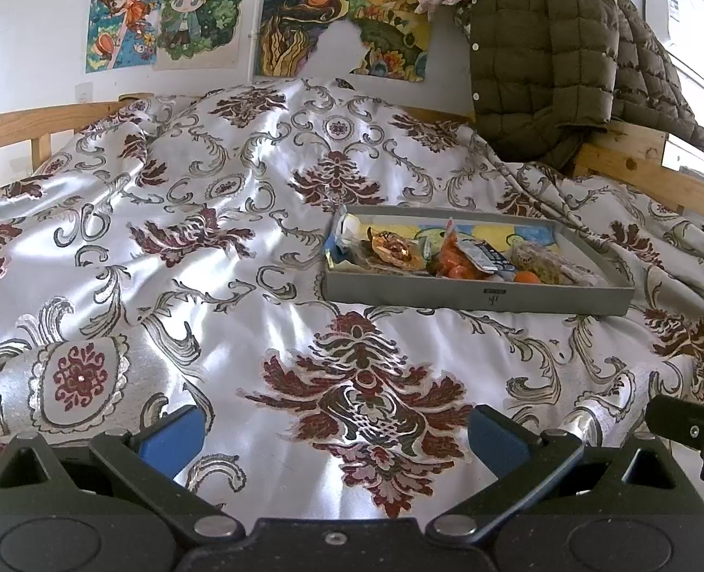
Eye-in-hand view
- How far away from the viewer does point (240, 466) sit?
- Maybe 18.8 cm.
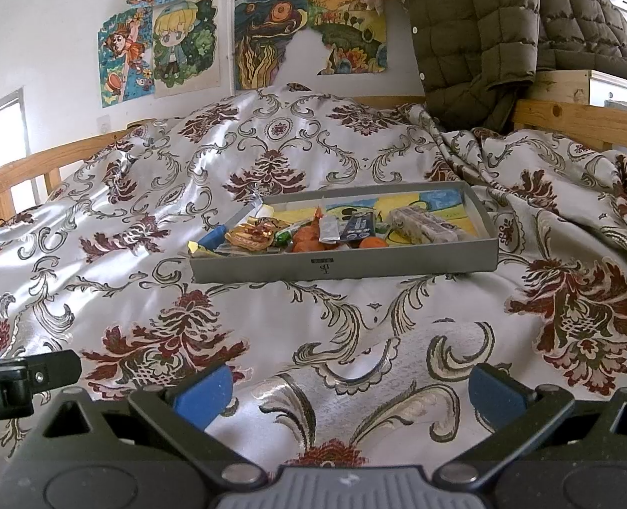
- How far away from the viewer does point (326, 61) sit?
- Maybe 114.0 cm.
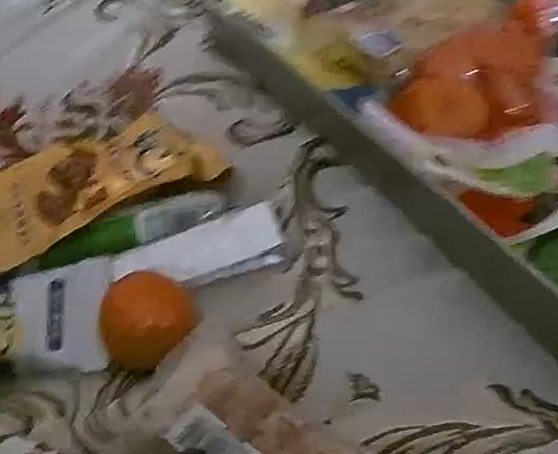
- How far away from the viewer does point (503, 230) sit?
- Maybe 20.9 cm.
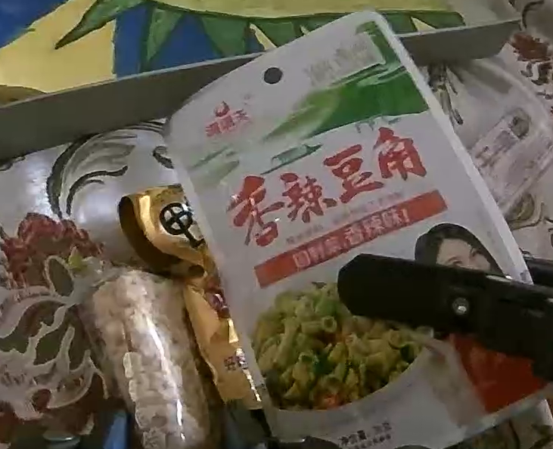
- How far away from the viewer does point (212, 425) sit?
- Maybe 14.2 cm.
